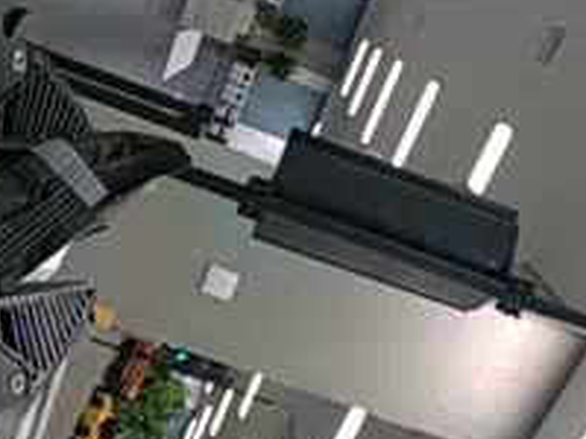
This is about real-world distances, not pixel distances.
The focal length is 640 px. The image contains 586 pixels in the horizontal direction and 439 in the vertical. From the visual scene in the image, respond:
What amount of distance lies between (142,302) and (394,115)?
560.3 cm

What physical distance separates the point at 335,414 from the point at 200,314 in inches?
121.34

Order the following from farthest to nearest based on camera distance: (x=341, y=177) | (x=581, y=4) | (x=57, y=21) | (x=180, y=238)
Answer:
(x=581, y=4) → (x=57, y=21) → (x=180, y=238) → (x=341, y=177)

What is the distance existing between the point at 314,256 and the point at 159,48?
426.2cm

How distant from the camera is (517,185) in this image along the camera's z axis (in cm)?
380.2

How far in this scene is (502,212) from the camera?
1767 millimetres

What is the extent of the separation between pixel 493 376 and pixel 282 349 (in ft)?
2.910

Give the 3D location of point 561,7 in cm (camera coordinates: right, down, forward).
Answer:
(174.9, -138.9, 411.5)

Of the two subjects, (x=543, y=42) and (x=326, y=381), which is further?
(x=543, y=42)

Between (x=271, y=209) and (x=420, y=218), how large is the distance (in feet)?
1.352

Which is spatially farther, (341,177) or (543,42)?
(543,42)

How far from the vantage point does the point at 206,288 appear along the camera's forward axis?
2493 millimetres

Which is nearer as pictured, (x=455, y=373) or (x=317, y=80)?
(x=455, y=373)

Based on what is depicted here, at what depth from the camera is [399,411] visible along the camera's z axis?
2.681m

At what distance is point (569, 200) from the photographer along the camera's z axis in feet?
10.392

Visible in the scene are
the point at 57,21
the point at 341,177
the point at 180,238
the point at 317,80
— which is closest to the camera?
the point at 341,177

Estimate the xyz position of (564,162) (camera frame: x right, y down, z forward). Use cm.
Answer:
(144.4, -30.5, 336.5)

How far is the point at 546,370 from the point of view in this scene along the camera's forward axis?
2.622 meters

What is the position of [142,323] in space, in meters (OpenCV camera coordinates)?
(-0.605, 0.418, 2.545)

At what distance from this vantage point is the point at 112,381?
29.844 feet

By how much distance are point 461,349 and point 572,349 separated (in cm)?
46.4

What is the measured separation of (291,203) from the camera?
1.647 m

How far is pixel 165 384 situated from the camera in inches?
367.65
